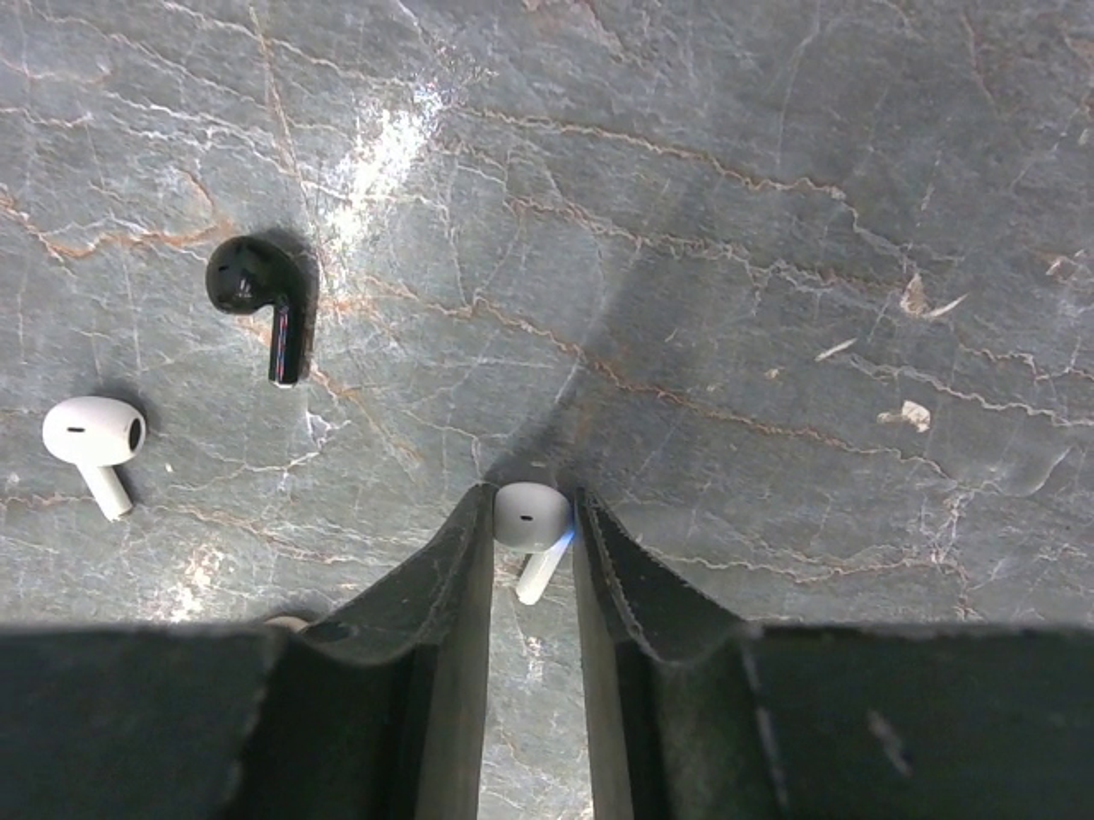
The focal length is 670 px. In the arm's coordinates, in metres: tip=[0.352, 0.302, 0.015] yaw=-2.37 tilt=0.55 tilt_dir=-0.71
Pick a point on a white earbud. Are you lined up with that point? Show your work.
White earbud: pixel (534, 521)
Going straight down, the gripper lands at: (535, 504)
Gap right in the image ≈ 0.001 m
Gap up in the image ≈ -0.002 m
Image right, in the arm's axes = (cos(yaw), sin(yaw)) = (cos(-2.37), sin(-2.37)) = (-0.717, -0.697)
Image up, in the arm's axes = (-sin(yaw), cos(yaw)) = (0.697, -0.717)
Move = gap right * image right + gap up * image up = 0.001 * (-0.717, -0.697) + (-0.002) * (0.697, -0.717) = (-0.002, 0.001) m
Target = tip + move = (0.352, 0.302) + (-0.002, 0.001) = (0.350, 0.303) m
Distance to move = sqrt((-0.002)^2 + 0.001^2) = 0.002 m
Lined up (within 0.02 m)? 0.002 < 0.02, so yes
